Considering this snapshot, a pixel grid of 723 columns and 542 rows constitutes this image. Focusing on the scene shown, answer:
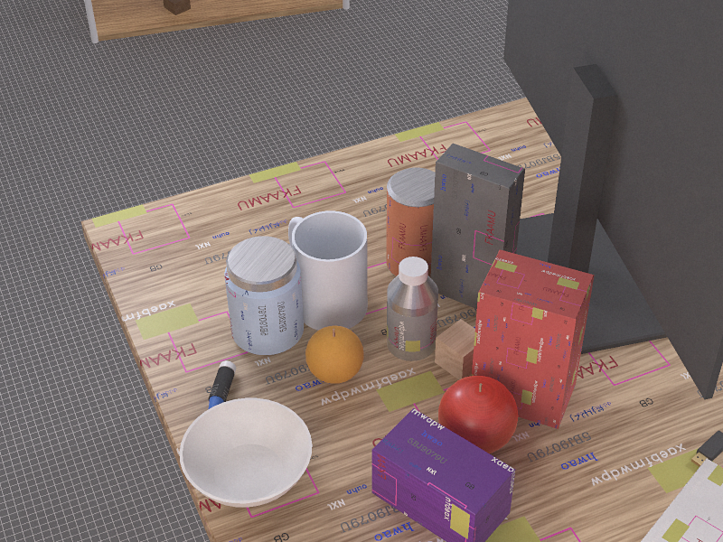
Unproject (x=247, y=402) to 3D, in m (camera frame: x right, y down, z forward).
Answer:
(-0.115, 0.132, 1.230)

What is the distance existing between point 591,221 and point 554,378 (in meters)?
0.198

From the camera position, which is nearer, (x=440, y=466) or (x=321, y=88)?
(x=440, y=466)

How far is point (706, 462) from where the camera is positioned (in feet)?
3.708

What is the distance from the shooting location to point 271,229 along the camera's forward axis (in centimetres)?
147.5

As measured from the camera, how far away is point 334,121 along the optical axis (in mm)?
2651

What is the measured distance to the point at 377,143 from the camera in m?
1.596

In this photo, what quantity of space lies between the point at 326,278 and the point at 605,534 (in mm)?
386

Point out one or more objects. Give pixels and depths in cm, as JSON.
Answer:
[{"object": "marker", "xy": [221, 383], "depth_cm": 127.6}, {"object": "mug", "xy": [331, 280], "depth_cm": 129.7}]

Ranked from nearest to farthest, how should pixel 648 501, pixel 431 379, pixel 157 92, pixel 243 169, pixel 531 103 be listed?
pixel 648 501 → pixel 431 379 → pixel 531 103 → pixel 243 169 → pixel 157 92

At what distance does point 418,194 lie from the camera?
1332 mm

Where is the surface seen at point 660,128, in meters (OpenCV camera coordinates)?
(0.273, -0.130, 1.116)

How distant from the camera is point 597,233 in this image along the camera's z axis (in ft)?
4.759

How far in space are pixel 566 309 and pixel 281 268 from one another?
301 millimetres

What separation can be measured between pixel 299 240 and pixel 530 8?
37.9 cm

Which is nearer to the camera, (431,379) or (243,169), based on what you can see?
(431,379)

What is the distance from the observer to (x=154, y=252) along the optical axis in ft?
4.752

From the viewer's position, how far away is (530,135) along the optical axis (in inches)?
63.22
